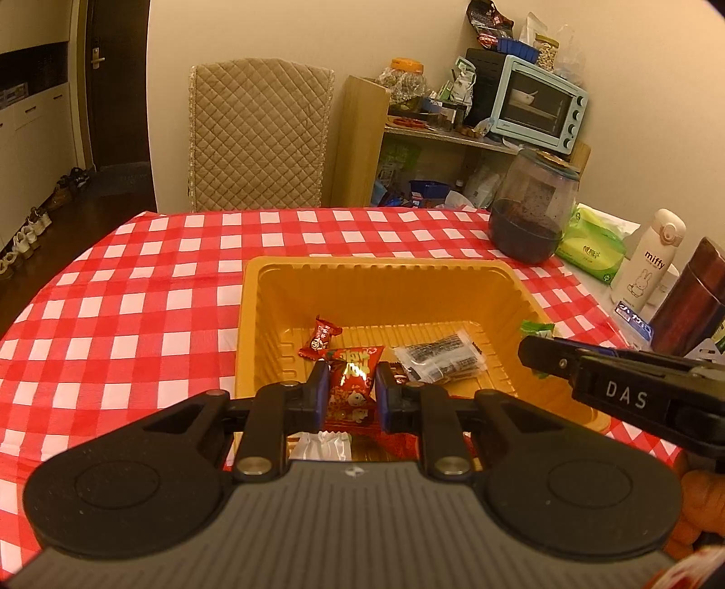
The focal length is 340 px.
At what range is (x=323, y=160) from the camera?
99.7 centimetres

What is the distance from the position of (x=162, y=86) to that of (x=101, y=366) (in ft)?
3.57

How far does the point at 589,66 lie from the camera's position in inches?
34.46

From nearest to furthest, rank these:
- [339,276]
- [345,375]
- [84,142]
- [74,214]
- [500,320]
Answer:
[345,375] → [339,276] → [500,320] → [74,214] → [84,142]

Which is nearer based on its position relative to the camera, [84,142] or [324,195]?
[324,195]

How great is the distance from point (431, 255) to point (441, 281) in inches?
4.81

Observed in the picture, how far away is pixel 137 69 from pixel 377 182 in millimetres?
2348

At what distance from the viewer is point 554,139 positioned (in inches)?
41.17

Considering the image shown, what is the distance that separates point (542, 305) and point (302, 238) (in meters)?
0.33

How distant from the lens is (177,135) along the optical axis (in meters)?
1.01

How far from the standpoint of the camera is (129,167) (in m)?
2.29

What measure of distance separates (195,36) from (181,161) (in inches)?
18.50

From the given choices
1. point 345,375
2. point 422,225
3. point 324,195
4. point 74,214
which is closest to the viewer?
point 345,375

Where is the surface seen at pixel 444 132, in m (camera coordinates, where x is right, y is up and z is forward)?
(0.277, 0.468, 0.931)

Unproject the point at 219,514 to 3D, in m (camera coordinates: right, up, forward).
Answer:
(-0.023, -0.038, 0.044)

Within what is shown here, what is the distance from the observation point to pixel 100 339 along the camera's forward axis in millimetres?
257

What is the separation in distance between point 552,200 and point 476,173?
3.081 ft

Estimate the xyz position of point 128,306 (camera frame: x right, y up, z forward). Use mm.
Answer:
(-233, -21, 295)

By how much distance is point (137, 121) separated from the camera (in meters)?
2.09

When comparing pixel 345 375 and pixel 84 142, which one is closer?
pixel 345 375

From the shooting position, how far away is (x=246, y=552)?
3.7 centimetres

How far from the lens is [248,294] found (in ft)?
0.83

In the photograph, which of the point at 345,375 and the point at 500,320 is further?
the point at 500,320
